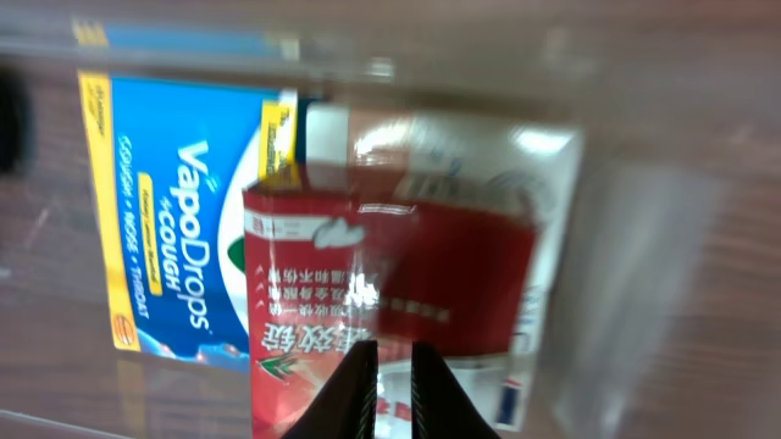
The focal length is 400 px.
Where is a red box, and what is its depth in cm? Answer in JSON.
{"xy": [388, 251], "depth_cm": 9.2}
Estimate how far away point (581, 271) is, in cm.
16.2
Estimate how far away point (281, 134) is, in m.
0.127
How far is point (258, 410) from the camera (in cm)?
11.0
